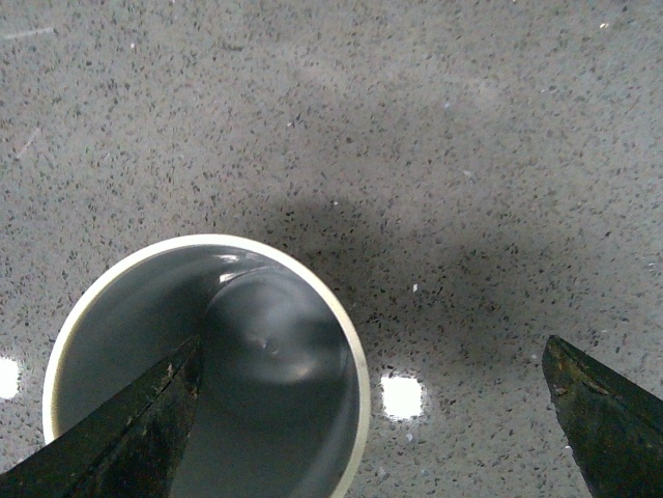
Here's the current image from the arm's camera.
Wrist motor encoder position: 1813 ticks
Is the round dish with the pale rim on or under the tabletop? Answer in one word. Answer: On
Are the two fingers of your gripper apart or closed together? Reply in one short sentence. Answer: The two fingers are apart.
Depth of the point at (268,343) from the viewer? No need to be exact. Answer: 19cm.
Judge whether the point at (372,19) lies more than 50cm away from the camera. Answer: No.
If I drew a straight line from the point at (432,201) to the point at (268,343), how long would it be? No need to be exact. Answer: 10cm
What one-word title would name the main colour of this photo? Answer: Grey
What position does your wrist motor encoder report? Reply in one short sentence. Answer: My wrist motor encoder reports 1813 ticks.
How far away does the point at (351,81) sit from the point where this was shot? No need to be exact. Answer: Estimated at 20cm.
